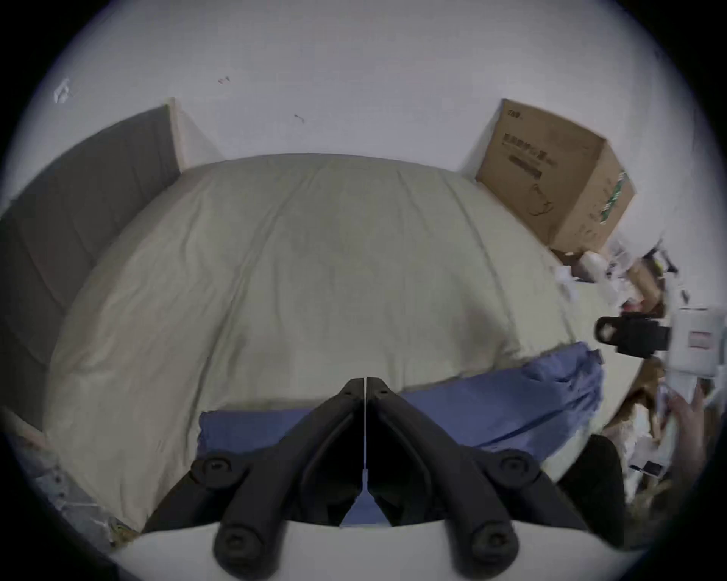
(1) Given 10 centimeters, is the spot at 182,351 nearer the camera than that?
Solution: No.
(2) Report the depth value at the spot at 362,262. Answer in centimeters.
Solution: Approximately 37.4 centimeters.
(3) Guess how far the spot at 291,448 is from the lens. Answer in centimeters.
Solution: Approximately 5.3 centimeters.
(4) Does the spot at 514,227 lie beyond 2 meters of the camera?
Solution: No.
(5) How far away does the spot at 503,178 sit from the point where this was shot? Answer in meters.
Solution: Approximately 0.792 meters.
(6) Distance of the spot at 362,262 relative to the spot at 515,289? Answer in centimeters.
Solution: Approximately 34.2 centimeters.
